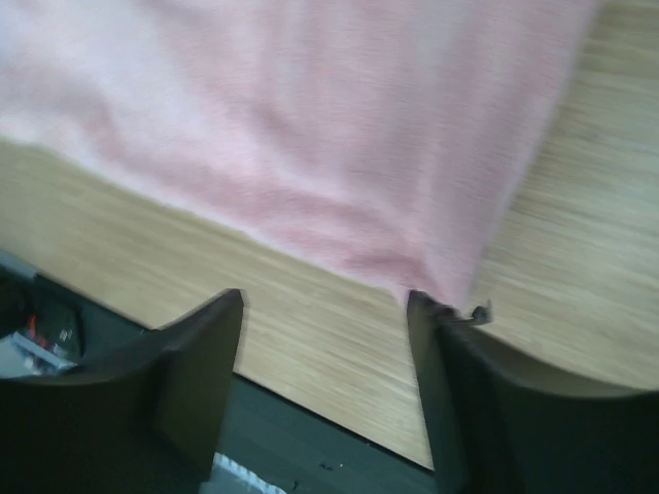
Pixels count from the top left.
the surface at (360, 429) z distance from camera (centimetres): 30.8
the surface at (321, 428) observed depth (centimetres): 32.3
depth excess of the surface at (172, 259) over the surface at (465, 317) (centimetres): 9.3
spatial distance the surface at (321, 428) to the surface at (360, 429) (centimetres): 3.4
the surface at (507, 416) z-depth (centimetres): 6.2
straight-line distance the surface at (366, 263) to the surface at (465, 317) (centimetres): 6.7
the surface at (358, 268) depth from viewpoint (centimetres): 25.4
